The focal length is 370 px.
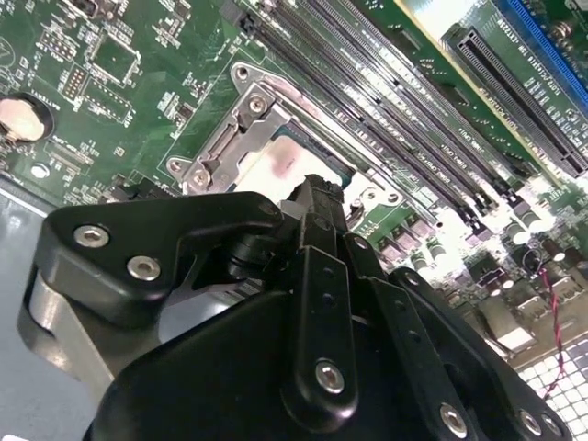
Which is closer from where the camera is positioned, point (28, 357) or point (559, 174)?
point (28, 357)

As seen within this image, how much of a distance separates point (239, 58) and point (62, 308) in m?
0.12

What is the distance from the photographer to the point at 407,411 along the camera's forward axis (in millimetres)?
67

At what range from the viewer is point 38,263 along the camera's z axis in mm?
68

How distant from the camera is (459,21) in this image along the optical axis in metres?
0.14

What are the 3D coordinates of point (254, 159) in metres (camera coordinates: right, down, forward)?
(-0.017, -0.027, 0.168)

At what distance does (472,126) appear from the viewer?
16.0 centimetres

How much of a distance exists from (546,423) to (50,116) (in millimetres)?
210

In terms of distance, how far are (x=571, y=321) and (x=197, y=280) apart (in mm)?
202

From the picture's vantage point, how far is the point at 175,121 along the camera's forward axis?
167mm

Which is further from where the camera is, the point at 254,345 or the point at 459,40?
the point at 459,40

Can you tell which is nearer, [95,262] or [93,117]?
[95,262]

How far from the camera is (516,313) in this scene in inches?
8.08

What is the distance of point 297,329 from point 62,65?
15.7 cm

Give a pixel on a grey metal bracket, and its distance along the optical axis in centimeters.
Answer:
[56, 322], 7.0 centimeters

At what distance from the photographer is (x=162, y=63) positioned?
6.05 inches

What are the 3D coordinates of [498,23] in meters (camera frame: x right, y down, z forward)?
(0.082, -0.077, 0.143)

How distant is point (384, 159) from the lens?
0.570 feet
